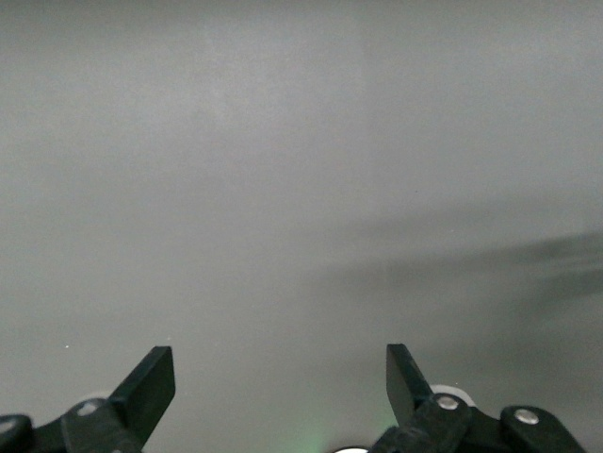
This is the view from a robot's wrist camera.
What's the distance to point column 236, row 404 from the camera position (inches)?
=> Maybe 25.8 inches.
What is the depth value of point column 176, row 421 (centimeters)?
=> I'd estimate 66.9 centimeters.
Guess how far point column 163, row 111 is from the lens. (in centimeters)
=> That's 53.8 centimeters.
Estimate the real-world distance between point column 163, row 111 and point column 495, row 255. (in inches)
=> It's about 21.7 inches.
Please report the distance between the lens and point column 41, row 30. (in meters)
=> Roughly 0.517 meters.
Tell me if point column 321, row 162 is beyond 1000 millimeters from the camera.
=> no
